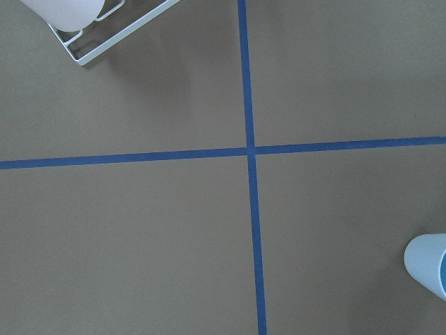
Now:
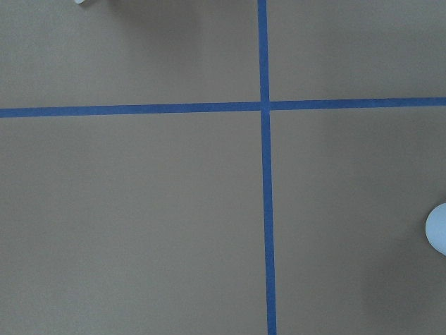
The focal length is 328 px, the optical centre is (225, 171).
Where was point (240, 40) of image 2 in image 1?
[226, 93]
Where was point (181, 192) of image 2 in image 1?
[176, 233]
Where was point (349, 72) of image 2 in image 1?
[326, 118]
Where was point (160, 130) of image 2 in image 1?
[156, 175]
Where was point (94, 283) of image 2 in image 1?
[97, 320]
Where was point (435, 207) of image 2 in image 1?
[412, 239]
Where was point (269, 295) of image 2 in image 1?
[261, 327]
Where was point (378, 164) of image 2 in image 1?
[357, 201]
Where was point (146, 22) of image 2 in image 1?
[142, 79]
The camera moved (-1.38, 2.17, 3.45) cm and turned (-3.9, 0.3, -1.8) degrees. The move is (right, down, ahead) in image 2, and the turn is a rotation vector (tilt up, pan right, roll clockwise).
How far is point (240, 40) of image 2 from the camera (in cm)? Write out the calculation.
Match in image 1: (226, 93)
Lens distortion: small
With the camera's turn undone = (226, 93) rotated by (3.9, -0.3, 1.8) degrees = (227, 69)
Disparity in y = 69 - 40 = 29 px
Pixels from centre = 69 - 171 = -102 px
Depth = (focal length × move down - pixels from centre × move ahead) / disparity = (328 × 2.17 - (-102) × 3.45) / 29 = (711.76 - (-351.9)) / 29 = 1063.66 / 29 = 36.7 cm
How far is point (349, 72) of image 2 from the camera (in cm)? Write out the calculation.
Match in image 1: (326, 118)
Lens distortion: small
With the camera's turn undone = (326, 118) rotated by (3.9, -0.3, 1.8) degrees = (327, 98)
Disparity in y = 98 - 72 = 26 px
Pixels from centre = 98 - 171 = -73 px
Depth = (focal length × move down - pixels from centre × move ahead) / disparity = (328 × 2.17 - (-73) × 3.45) / 26 = (711.76 - (-251.85)) / 26 = 963.61 / 26 = 37.1 cm
